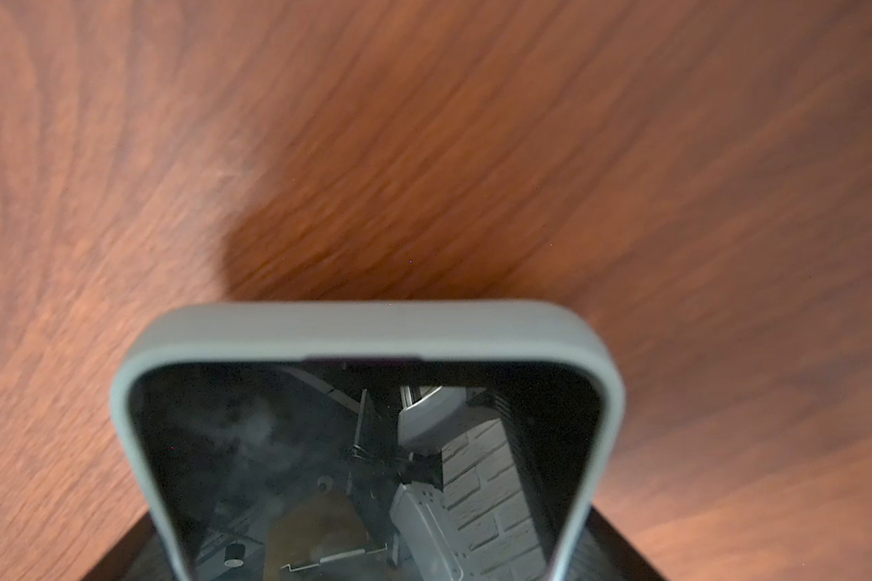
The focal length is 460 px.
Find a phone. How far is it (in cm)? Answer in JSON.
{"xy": [367, 453], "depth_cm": 7.8}
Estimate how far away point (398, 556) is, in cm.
8.8
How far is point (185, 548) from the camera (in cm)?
8.5
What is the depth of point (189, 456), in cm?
7.6
